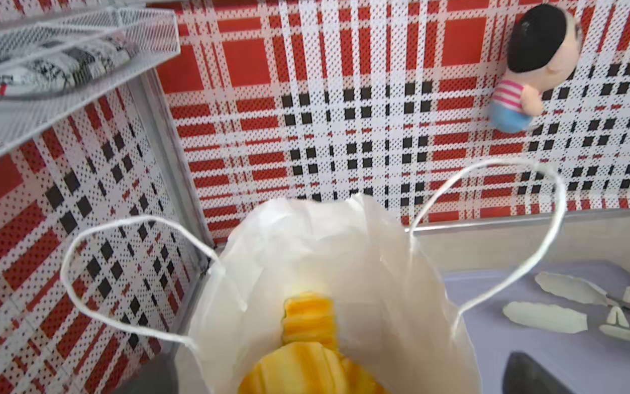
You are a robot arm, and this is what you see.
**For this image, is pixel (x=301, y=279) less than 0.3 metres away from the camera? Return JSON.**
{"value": false}

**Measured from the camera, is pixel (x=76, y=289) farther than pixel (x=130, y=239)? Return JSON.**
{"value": false}

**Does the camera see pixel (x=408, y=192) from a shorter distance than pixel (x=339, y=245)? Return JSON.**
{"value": false}

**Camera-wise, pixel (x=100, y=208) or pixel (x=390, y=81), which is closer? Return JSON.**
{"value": "pixel (x=100, y=208)"}

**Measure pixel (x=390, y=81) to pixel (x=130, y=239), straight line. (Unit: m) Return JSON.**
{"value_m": 0.483}

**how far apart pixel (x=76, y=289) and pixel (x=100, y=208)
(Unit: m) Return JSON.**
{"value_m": 0.100}

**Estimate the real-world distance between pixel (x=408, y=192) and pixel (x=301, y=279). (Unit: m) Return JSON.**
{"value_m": 0.395}

